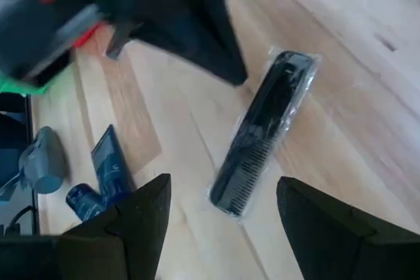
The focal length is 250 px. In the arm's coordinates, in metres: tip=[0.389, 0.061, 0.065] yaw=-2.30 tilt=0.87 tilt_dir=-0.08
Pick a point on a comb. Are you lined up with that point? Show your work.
Comb: at (262, 132)
Spot straight below the gripper: (282, 195)
Offset right in the picture ≈ -0.009 m
Offset up in the picture ≈ 0.045 m
Picture right, in the arm's axes = (cos(yaw), sin(yaw)) = (cos(-2.30), sin(-2.30)) = (-0.666, -0.746)
Picture up, in the arm's axes = (-sin(yaw), cos(yaw)) = (0.746, -0.666)
Move = offset right * picture right + offset up * picture up = -0.009 * (-0.666, -0.746) + 0.045 * (0.746, -0.666) = (0.040, -0.023) m
Target = tip + move = (0.389, 0.061) + (0.040, -0.023) = (0.429, 0.038) m
Distance to move = sqrt(0.040^2 + (-0.023)^2) = 0.046 m
Lined up (within 0.02 m)? 0.046 >= 0.02, so no
